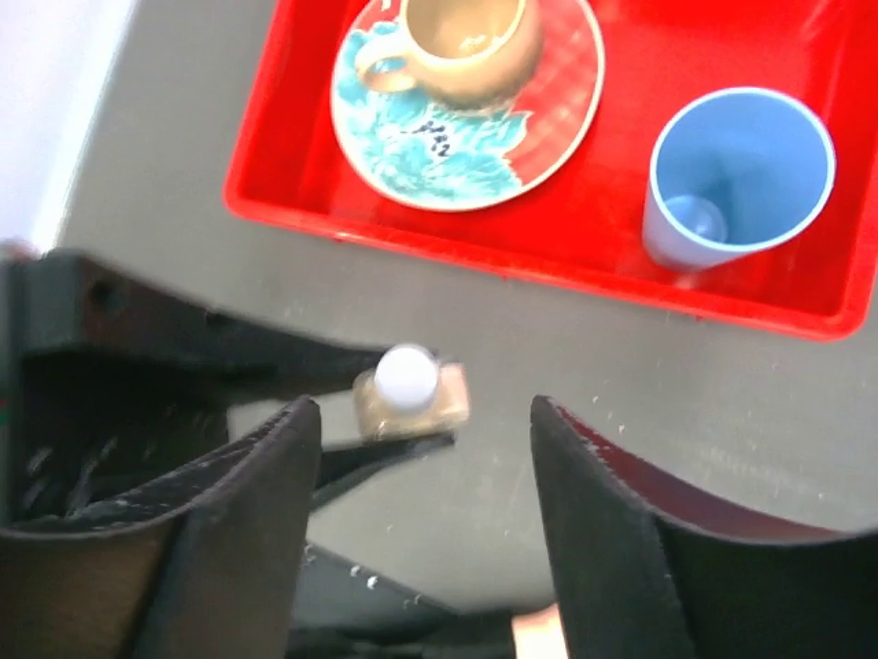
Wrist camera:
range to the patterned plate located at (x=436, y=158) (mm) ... 437
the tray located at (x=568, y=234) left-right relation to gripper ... right
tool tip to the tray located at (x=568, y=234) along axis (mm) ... 251
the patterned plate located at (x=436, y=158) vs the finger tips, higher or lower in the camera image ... higher
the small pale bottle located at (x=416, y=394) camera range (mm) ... 129
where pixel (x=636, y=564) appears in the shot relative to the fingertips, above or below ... below
